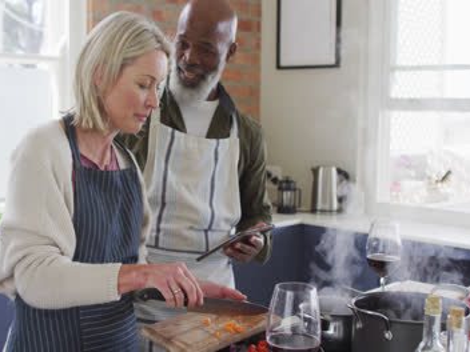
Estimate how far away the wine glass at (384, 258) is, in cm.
156.4
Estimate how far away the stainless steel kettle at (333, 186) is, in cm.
379.1
